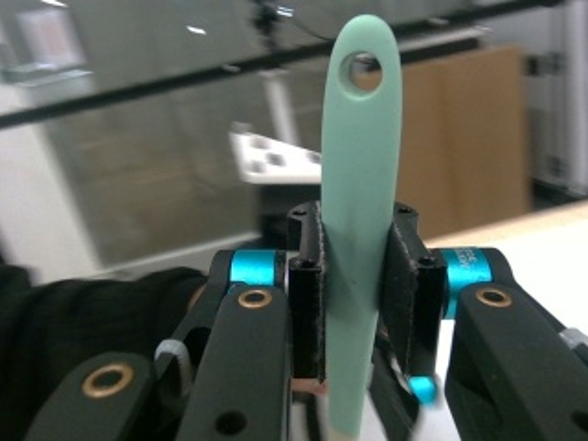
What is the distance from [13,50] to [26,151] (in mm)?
518

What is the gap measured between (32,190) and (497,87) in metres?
2.46

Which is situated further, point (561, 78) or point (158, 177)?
point (158, 177)

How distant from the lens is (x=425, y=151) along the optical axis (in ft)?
5.88

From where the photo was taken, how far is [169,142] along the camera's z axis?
94.21 inches

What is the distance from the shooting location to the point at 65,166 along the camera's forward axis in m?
2.40

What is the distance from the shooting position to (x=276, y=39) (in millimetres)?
1076

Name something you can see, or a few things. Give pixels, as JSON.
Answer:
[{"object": "green handle", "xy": [359, 239]}]

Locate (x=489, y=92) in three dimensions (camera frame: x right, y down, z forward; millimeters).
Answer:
(857, -559, 1706)

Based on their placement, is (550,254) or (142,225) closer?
(550,254)

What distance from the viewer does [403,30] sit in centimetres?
107.8

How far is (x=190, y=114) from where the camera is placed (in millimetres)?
2361

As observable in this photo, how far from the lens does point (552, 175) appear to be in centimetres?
200.2

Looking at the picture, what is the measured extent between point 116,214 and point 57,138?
535 millimetres

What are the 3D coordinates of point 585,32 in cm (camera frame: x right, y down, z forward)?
(117.9, -76.3, 155.6)

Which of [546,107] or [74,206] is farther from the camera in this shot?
[74,206]

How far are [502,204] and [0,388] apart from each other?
198.9cm

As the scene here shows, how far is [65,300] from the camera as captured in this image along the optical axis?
0.34 metres
